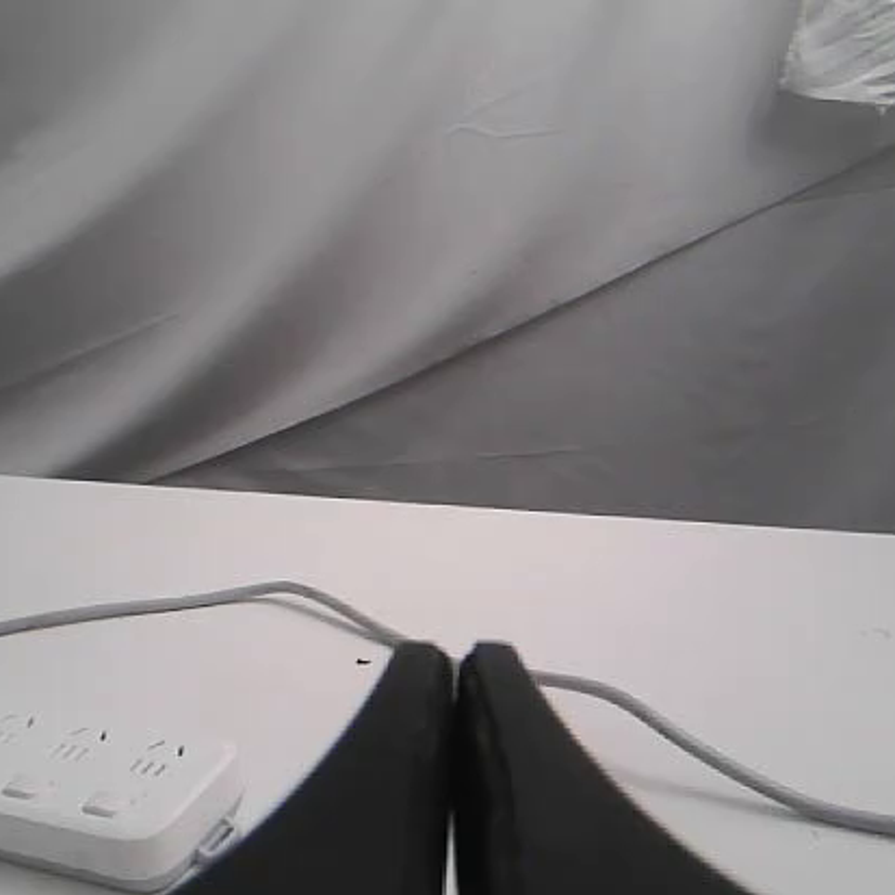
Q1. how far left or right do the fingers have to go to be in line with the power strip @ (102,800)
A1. left 135 millimetres

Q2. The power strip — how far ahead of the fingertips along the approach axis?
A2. 261 millimetres

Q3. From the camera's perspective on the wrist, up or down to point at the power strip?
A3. down

